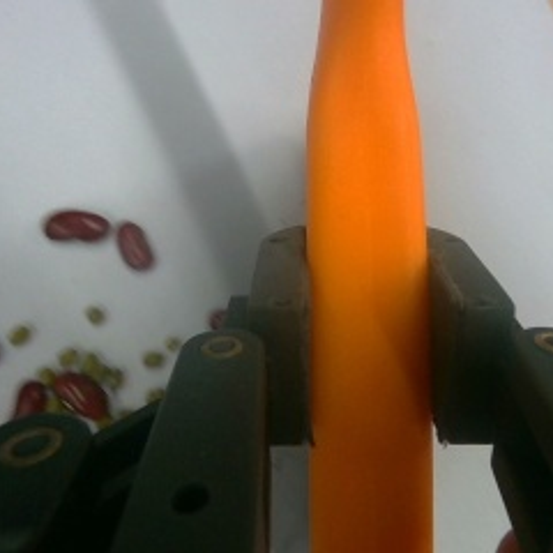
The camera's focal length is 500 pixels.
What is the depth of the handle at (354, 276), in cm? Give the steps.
True span ≈ 1.8 cm
Edge pixels: (312, 277), (427, 275)
Apparent span = √((427 − 312)² + (277 − 275)²) = 115 px
Distance from the camera = focal length × true span / apparent span = 500 × 1.8 / 115 = 7.8 cm
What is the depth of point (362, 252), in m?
0.076
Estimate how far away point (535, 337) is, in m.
0.073
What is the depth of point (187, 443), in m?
0.054
